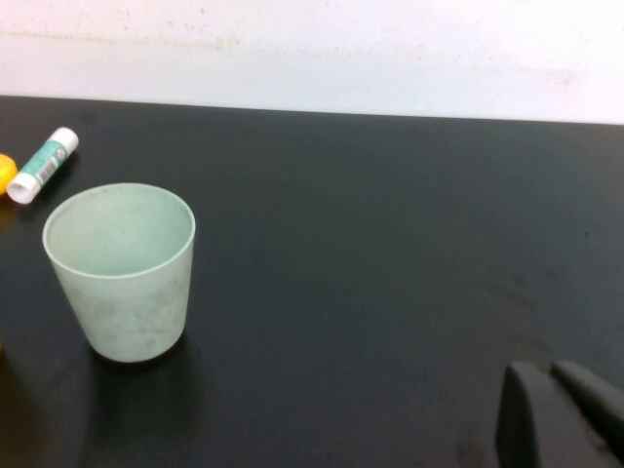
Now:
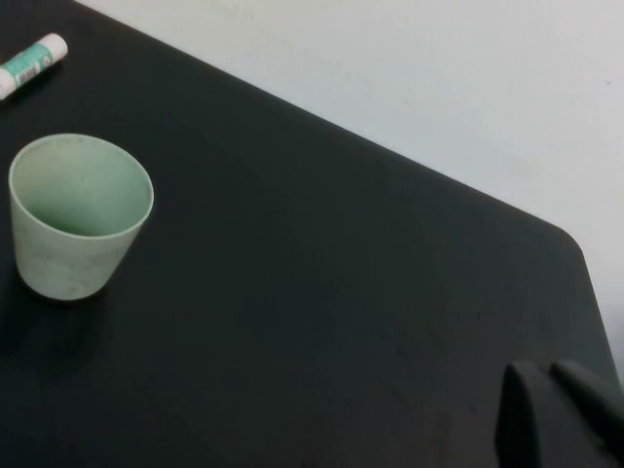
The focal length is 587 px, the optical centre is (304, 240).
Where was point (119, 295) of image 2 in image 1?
[201, 338]
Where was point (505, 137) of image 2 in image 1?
[535, 54]
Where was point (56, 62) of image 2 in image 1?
[71, 154]
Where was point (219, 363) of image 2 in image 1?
[328, 369]
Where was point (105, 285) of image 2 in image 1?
[184, 329]
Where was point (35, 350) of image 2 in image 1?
[133, 417]
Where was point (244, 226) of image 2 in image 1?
[303, 233]
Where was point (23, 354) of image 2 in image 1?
[123, 424]
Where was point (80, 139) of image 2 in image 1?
[104, 190]
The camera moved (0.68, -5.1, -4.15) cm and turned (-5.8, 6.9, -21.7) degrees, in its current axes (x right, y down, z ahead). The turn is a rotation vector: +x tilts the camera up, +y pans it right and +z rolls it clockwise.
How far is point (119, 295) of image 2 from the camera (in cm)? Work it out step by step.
Match in image 1: (201, 338)
Lens distortion: small
With the camera's turn undone = (201, 338) rotated by (5.8, -6.9, 21.7) degrees = (110, 222)
Disparity in y = 222 - 295 = -73 px
Pixels from centre = 222 - 240 = -18 px
Depth = (focal length * move down - pixels from centre * move ahead) / disparity = (587 * (-5.1) - (-18) * (-4.15)) / (-73) = (-2993.7 - 74.7) / (-73) = -3068.4 / (-73) = 42.0 cm
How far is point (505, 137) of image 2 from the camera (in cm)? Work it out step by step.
Match in image 1: (535, 54)
Lens distortion: small
With the camera's turn undone = (535, 54) rotated by (5.8, -6.9, 21.7) degrees = (525, 83)
Disparity in y = 83 - 137 = -54 px
Pixels from centre = 83 - 240 = -157 px
Depth = (focal length * move down - pixels from centre * move ahead) / disparity = (587 * (-5.1) - (-157) * (-4.15)) / (-54) = (-2993.7 - 651.55) / (-54) = -3645.25 / (-54) = 67.5 cm
